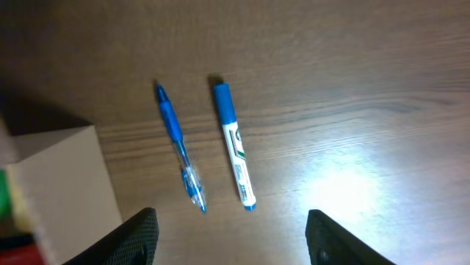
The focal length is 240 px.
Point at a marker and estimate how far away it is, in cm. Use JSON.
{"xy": [224, 102], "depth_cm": 22.6}
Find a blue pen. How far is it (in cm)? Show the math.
Position in the image: (193, 186)
Opposite edges: (159, 84), (202, 211)
Size in pixels = sqrt((202 - 159)^2 + (211 - 84)^2) = 134 px
Physical size: about 14.3 cm
Distance = focal length * physical size / size in pixels = 240 * 14.3 / 134 = 25.6 cm
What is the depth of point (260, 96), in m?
0.240
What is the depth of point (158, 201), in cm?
26.3
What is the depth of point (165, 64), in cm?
22.5
